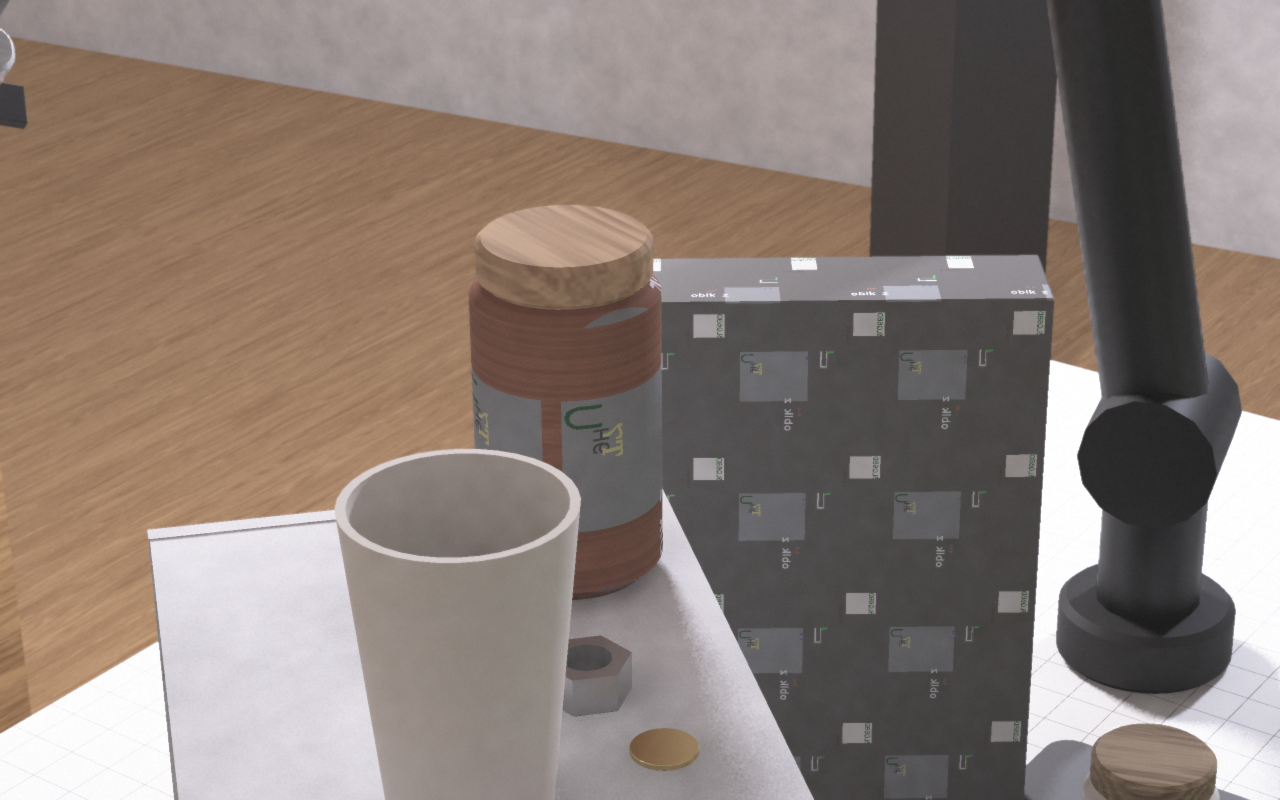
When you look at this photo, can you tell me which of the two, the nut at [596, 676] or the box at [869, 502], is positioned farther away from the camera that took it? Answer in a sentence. When the nut at [596, 676] and the box at [869, 502] are compared by camera distance, the farther is the box.
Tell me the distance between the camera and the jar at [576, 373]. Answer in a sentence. Along the camera's viewing axis, the jar at [576, 373] is 0.90 m out.
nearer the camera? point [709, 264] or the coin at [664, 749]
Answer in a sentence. Between the coin at [664, 749] and point [709, 264], the nearer to the camera turns out to be the coin at [664, 749].
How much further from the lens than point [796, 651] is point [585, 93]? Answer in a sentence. The difference in camera distance, point [585, 93] minus point [796, 651], is 3.38 m.
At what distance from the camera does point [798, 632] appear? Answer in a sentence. Relative to the camera, point [798, 632] sits at a depth of 1.29 m.
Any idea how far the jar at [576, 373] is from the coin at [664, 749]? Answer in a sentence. distance from the jar at [576, 373] to the coin at [664, 749] is roughly 0.13 m
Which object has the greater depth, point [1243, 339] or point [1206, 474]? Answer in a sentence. Of point [1243, 339] and point [1206, 474], the camera is farther from point [1243, 339].
